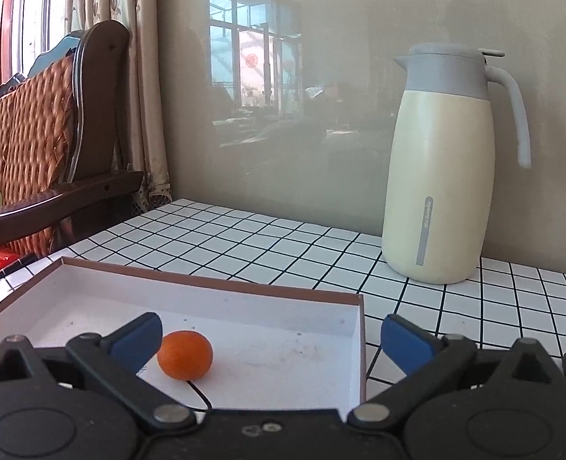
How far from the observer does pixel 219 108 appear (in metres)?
0.608

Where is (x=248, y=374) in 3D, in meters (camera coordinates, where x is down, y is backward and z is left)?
(0.114, -0.250, 0.027)

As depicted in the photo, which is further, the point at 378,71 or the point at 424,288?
the point at 378,71

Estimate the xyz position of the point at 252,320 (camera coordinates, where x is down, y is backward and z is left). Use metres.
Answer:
(0.083, -0.304, 0.028)

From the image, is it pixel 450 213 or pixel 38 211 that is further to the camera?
pixel 38 211

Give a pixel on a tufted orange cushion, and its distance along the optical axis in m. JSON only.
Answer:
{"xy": [22, 146], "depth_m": 0.670}

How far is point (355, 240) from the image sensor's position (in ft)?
1.608

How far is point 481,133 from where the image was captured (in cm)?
30.7

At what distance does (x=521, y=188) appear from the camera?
39.5 cm

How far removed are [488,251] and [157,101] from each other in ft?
2.228

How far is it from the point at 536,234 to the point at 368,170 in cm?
28.3

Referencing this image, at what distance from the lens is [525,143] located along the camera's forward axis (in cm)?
28.8

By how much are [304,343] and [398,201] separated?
0.638 feet

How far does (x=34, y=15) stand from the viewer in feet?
3.963

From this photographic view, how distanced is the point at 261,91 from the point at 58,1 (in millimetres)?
1254

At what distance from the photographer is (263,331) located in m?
0.299

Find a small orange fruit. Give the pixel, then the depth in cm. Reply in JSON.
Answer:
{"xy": [184, 355], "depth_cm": 22.5}

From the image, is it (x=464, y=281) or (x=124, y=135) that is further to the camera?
(x=124, y=135)

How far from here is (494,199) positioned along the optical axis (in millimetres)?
421
